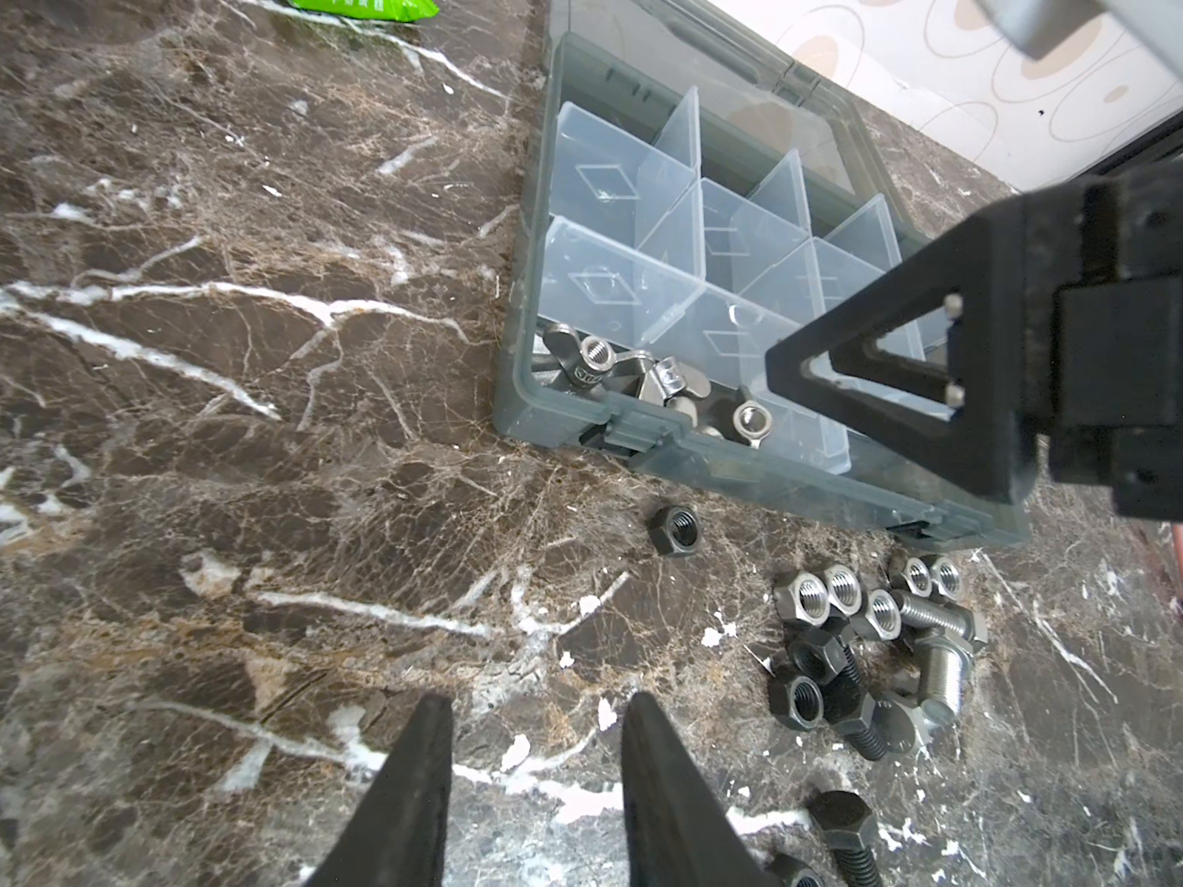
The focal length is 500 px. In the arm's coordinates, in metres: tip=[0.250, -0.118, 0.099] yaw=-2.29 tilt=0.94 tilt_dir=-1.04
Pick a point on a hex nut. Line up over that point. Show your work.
Hex nut: pixel (818, 654)
Spot straight below the gripper: (423, 704)
Error right in the picture: about 0.175 m
Error up in the picture: about 0.015 m
Picture right, in the arm's axes = (cos(yaw), sin(yaw)) = (cos(-2.29), sin(-2.29)) = (-0.659, -0.752)
Picture up, in the arm's axes = (-sin(yaw), cos(yaw)) = (0.752, -0.659)
Move = error right * picture right + error up * picture up = 0.175 * (-0.659, -0.752) + 0.015 * (0.752, -0.659) = (-0.104, -0.141) m
Target = tip + move = (0.250, -0.118) + (-0.104, -0.141) = (0.146, -0.259) m
Distance to move = sqrt((-0.104)^2 + (-0.141)^2) = 0.175 m
Lined up before the move (within 0.02 m)? 0.175 >= 0.02, so no
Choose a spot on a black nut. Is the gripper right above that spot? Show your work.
Black nut: pixel (794, 694)
Spot straight below the gripper: (423, 704)
Error right in the picture: about 0.170 m
Error up in the picture: about 0.000 m
Picture right, in the arm's axes = (cos(yaw), sin(yaw)) = (cos(-2.29), sin(-2.29)) = (-0.659, -0.752)
Picture up, in the arm's axes = (-sin(yaw), cos(yaw)) = (0.752, -0.659)
Move = error right * picture right + error up * picture up = 0.170 * (-0.659, -0.752) + 0.000 * (0.752, -0.659) = (-0.112, -0.128) m
Target = tip + move = (0.250, -0.118) + (-0.112, -0.128) = (0.138, -0.246) m
Distance to move = sqrt((-0.112)^2 + (-0.128)^2) = 0.170 m
Lined up (within 0.02 m)? 0.170 >= 0.02, so no
